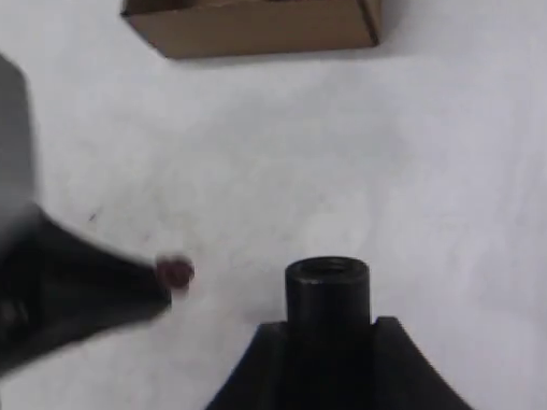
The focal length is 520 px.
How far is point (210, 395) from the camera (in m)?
0.284
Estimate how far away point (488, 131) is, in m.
0.277
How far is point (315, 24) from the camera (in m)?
0.309
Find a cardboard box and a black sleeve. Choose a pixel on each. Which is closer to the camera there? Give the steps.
Cardboard box: pixel (250, 27), depth ≈ 31.7 cm
Black sleeve: pixel (328, 291), depth ≈ 10.0 cm
Depths: 10.0 < 31.7
Closer: black sleeve
